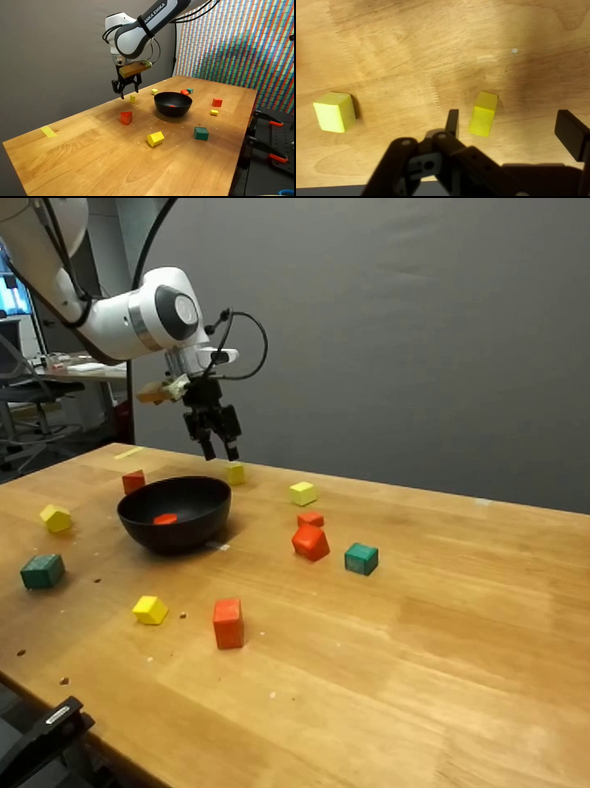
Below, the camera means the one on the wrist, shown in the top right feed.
<question>Please tell me how long the small yellow block at (484, 114) is. Roughly is fine.</question>
<answer>4cm</answer>
<question>4cm of clearance, enough for the small yellow block at (484, 114)?</question>
<answer>yes</answer>
